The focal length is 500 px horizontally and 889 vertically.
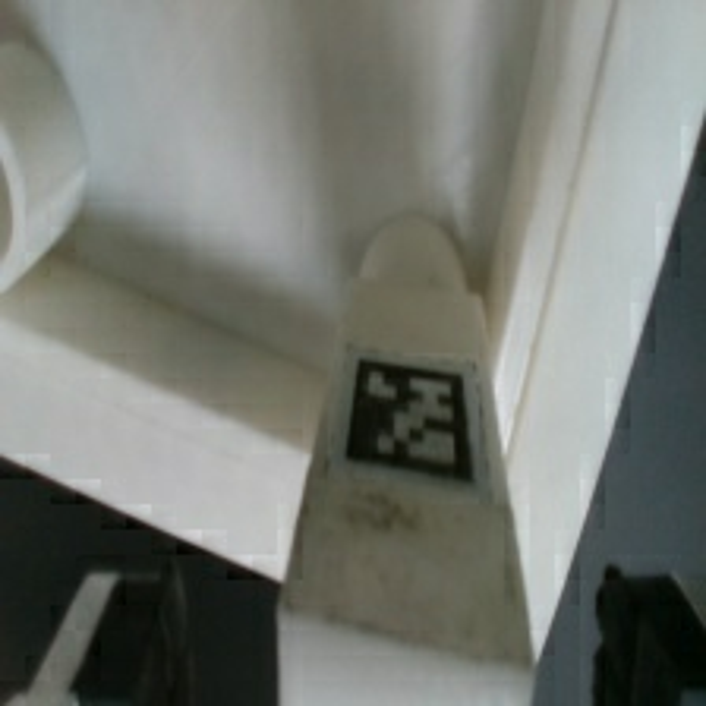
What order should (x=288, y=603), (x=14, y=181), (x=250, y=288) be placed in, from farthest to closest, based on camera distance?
(x=250, y=288), (x=14, y=181), (x=288, y=603)

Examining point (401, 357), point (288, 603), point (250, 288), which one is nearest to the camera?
point (288, 603)

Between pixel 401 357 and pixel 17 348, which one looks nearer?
pixel 401 357

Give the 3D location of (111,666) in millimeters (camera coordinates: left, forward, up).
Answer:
(34, 69, -25)

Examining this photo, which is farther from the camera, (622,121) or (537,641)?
(537,641)

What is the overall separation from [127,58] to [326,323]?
6.8 cm

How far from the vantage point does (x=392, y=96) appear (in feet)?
0.429

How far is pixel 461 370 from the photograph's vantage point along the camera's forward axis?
9.8 cm

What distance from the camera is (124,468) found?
13.8 cm

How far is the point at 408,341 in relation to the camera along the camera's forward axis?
4.06 inches

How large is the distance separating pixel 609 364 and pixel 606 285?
11 millimetres

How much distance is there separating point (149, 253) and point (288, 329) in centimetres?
4.3

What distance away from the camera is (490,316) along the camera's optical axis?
132mm

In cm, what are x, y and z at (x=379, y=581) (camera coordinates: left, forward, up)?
(-0.3, 6.7, -1.8)

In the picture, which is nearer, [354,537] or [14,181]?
[354,537]

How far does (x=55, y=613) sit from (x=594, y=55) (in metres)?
0.213

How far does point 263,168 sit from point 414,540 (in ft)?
0.288

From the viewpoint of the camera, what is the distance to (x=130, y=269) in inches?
5.93

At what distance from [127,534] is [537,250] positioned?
151 mm

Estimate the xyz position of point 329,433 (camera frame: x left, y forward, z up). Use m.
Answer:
(0.005, 0.085, -0.008)

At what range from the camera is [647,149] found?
0.335ft

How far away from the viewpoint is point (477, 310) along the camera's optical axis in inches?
4.44

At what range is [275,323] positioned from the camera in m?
0.150
